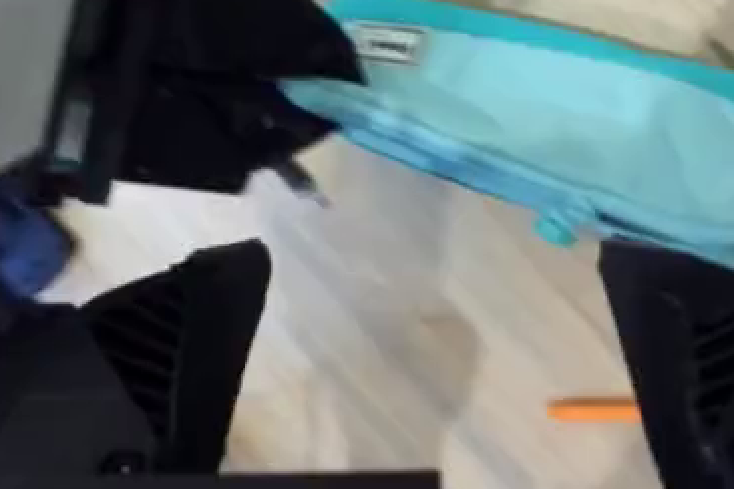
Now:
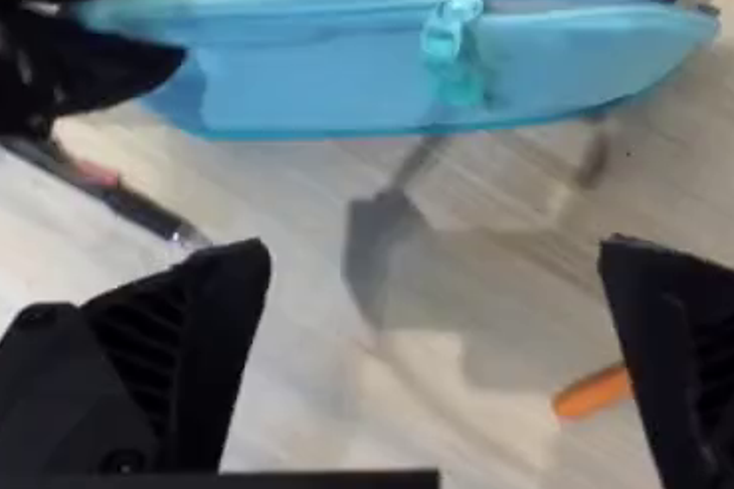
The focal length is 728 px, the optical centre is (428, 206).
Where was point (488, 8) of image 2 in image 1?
[601, 202]
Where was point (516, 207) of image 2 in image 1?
[577, 267]
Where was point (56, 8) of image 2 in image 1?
[270, 81]
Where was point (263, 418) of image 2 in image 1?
[334, 333]
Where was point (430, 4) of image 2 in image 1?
[558, 184]
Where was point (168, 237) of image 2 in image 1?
[296, 186]
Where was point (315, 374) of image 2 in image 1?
[381, 319]
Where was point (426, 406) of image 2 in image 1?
[458, 371]
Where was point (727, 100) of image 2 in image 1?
out of view
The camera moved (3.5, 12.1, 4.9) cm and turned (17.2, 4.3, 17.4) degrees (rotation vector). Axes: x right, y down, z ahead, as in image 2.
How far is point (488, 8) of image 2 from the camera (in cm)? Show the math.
Same point in image 1: (601, 202)
Lens distortion: small
Corrected for the turn = (601, 202) rotated by (-17.2, -4.3, -17.4) degrees = (574, 376)
Disparity in y = 376 - 8 = 368 px
Pixels from centre = 376 - 206 = 170 px
Depth = (focal length * move down - pixels from centre * move ahead) / disparity = (728 * 12.1 - 170 * 4.9) / 368 = (8808.8 - 833) / 368 = 7975.8 / 368 = 21.7 cm
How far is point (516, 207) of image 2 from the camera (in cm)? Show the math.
Same point in image 1: (577, 267)
Lens distortion: small
Corrected for the turn = (577, 267) rotated by (-17.2, -4.3, -17.4) degrees = (575, 451)
Disparity in y = 451 - 207 = 244 px
Pixels from centre = 451 - 206 = 245 px
Depth = (focal length * move down - pixels from centre * move ahead) / disparity = (728 * 12.1 - 245 * 4.9) / 244 = (8808.8 - 1200.5) / 244 = 7608.3 / 244 = 31.2 cm
